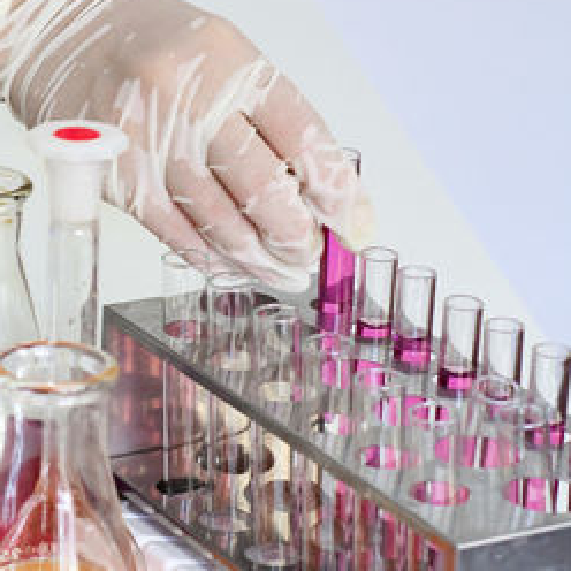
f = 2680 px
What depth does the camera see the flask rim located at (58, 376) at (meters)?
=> 0.888 meters.
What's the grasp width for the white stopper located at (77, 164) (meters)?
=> 0.035 meters.
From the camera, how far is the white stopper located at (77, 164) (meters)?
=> 0.925 meters.
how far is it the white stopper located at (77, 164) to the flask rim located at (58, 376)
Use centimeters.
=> 8.1 centimeters.
